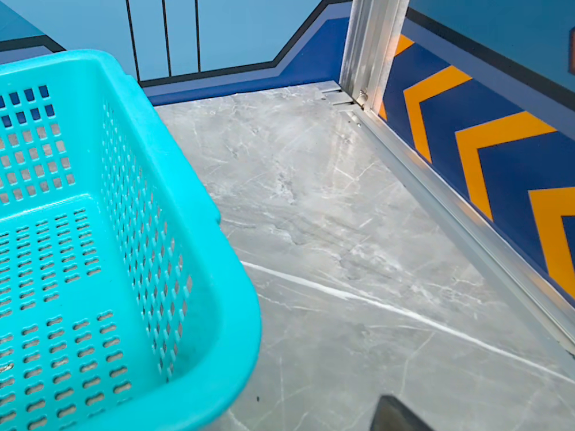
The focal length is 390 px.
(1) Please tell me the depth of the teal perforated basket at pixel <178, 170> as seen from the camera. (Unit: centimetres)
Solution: 15.3
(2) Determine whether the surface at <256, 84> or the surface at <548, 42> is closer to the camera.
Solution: surface at <548, 42>
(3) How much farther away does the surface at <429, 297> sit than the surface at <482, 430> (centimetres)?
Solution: 5.1
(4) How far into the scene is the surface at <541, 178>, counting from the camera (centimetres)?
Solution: 35.4
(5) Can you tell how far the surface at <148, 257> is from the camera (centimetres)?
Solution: 17.9
